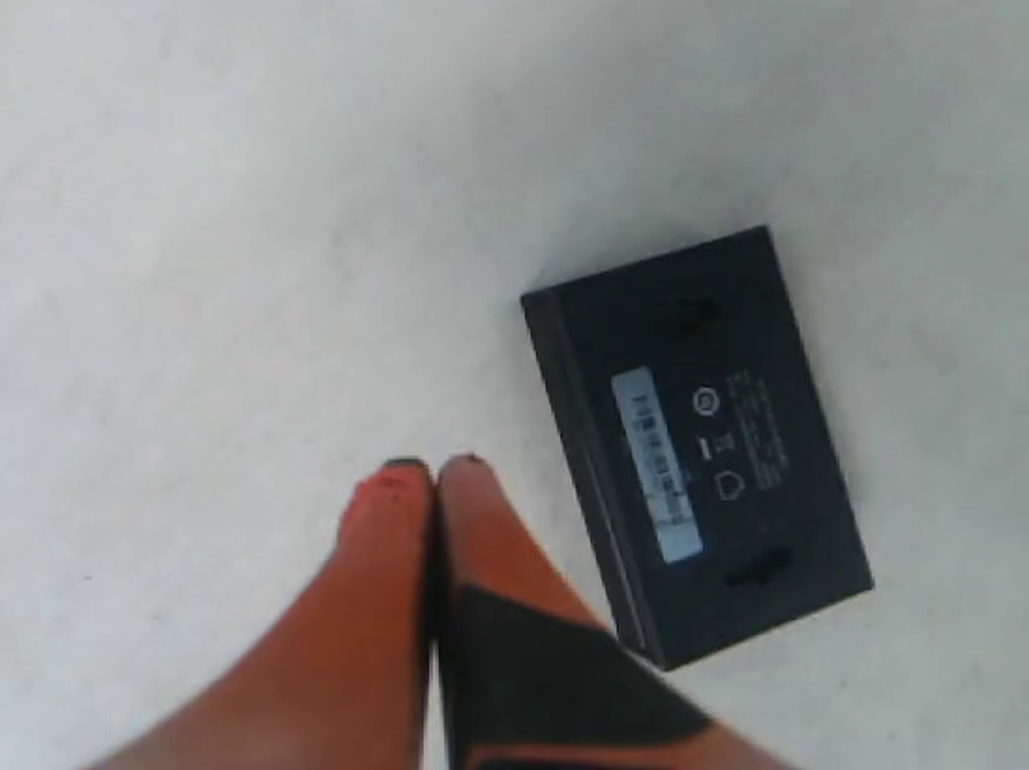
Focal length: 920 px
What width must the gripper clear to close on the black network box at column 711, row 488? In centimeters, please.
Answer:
5.5 centimeters
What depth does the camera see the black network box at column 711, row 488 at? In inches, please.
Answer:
7.6 inches
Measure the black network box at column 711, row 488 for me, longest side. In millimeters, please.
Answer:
80 millimeters
